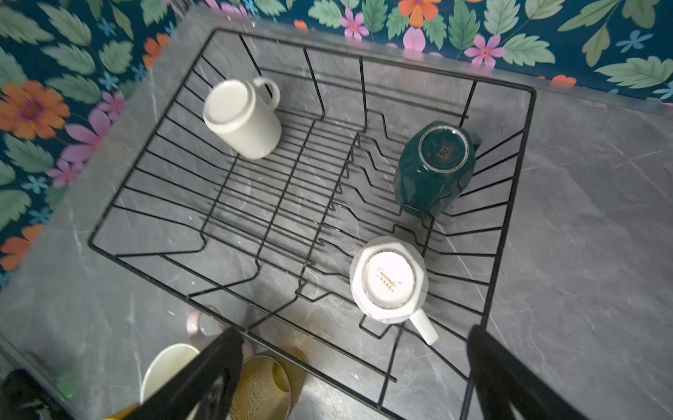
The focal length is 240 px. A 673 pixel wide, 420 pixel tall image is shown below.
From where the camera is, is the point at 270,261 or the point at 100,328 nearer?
the point at 270,261

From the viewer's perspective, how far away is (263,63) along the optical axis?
0.486m

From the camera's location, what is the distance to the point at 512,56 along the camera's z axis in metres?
0.375

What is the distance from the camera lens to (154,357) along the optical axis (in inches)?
14.35

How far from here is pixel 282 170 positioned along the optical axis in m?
0.404

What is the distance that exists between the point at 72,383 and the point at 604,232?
0.806 m

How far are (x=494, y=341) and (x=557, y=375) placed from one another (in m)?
0.308

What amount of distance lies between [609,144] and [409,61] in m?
0.319

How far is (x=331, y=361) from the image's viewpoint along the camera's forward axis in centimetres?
31.9

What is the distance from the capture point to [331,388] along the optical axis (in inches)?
12.22

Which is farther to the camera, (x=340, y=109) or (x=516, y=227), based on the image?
(x=340, y=109)

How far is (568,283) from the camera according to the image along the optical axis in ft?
0.970

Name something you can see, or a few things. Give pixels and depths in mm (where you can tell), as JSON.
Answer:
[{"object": "black wire dish rack", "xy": [145, 267]}, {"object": "white faceted mug", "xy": [387, 277], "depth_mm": 203}, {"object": "dark green mug", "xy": [436, 165], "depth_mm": 221}]

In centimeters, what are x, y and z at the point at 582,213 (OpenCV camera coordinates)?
(31.2, 1.2, 31.4)

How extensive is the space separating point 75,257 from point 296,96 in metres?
0.498

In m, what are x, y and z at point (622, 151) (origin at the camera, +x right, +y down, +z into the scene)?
(0.380, -0.068, 0.325)

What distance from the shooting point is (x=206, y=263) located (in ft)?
1.268
